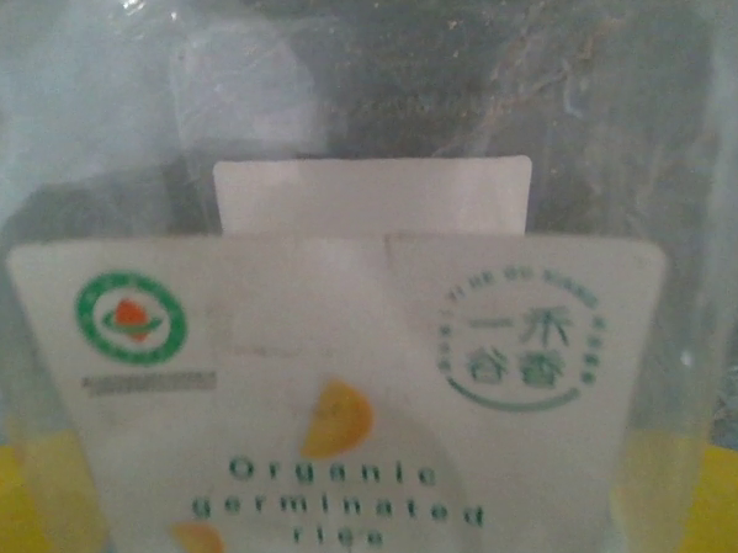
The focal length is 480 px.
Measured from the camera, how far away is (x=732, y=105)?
84 mm

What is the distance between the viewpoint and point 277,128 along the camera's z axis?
0.297 feet

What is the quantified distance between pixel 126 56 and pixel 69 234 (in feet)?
0.133

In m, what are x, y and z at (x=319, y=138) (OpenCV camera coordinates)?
(-0.009, -0.026, 0.091)

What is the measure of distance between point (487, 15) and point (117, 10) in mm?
65

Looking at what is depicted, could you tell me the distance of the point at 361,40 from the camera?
83mm

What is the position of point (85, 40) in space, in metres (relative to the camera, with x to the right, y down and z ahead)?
(-0.052, -0.043, 0.086)

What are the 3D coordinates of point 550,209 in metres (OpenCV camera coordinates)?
(0.035, -0.013, 0.094)

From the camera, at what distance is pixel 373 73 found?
8.5 centimetres

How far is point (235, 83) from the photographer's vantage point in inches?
3.45

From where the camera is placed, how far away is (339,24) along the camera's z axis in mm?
82

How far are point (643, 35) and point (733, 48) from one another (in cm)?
1.5

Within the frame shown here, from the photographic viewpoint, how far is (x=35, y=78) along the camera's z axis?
0.089 m

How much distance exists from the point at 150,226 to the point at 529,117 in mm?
79

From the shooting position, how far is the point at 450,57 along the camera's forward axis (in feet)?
0.274

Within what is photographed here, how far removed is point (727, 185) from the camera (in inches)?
3.54

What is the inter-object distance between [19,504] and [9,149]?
6.9 cm

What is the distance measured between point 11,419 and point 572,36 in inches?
6.24
